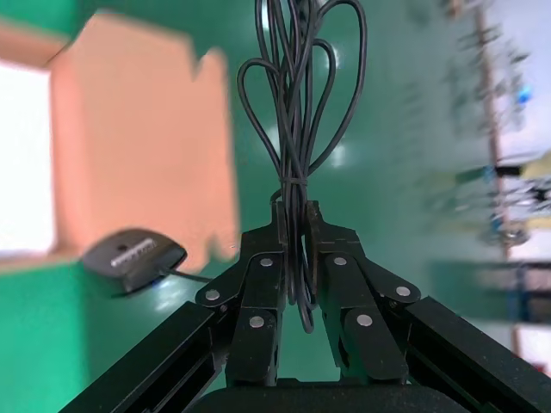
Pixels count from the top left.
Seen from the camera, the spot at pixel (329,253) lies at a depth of 0.120 m.
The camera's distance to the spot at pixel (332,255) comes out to 0.117 m.
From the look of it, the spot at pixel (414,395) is 0.064 m from the camera.
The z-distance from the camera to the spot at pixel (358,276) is 0.106 m.
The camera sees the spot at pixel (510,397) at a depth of 0.071 m.
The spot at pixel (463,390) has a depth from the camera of 0.082 m.
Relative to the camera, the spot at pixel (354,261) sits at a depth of 0.114 m.
